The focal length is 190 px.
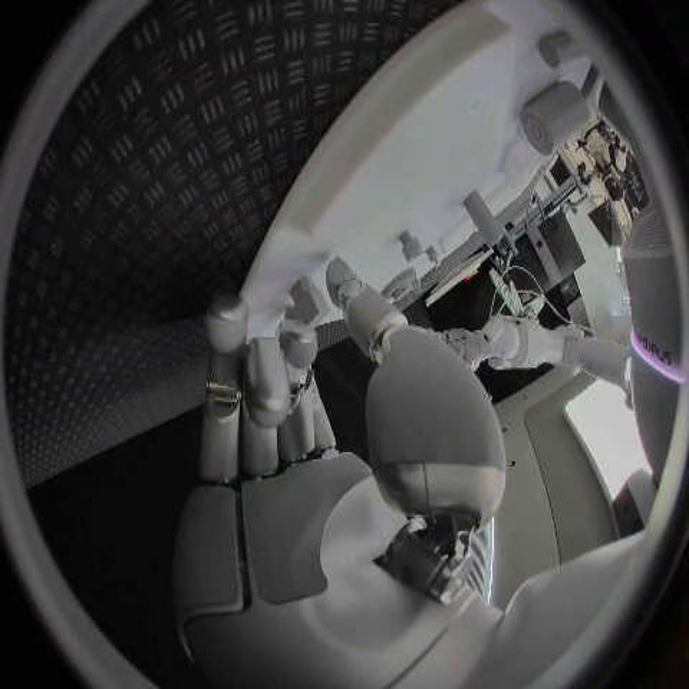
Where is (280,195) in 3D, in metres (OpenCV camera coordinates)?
(-0.024, -0.049, 0.070)

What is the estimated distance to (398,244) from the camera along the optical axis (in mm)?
131

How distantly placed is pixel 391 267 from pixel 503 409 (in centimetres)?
325.3

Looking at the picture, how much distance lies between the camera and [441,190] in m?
0.09

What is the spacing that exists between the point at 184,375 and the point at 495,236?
0.861 feet

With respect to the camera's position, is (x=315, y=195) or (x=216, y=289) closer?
(x=315, y=195)

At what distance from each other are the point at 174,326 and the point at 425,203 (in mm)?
156

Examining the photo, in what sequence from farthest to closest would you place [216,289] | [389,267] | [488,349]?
1. [488,349]
2. [389,267]
3. [216,289]

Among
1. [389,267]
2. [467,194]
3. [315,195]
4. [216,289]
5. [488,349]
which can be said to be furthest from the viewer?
[488,349]

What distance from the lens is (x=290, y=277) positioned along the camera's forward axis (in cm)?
11.4

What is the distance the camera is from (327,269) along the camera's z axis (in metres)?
0.12

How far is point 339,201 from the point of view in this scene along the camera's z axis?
0.211ft

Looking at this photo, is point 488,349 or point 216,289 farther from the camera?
point 488,349

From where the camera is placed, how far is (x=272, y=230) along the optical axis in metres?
0.08

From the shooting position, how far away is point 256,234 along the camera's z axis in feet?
0.26

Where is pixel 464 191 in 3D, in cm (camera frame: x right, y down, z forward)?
(9.2, -8.9, 10.8)

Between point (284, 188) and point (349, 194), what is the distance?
27 mm

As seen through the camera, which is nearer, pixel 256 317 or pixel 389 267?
pixel 256 317

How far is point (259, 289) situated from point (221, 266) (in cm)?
2.7

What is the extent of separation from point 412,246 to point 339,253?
4.8cm

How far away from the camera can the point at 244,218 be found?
0.07m

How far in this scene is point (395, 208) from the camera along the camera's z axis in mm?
88

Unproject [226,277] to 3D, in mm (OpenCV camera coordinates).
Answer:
(-58, -27, 86)
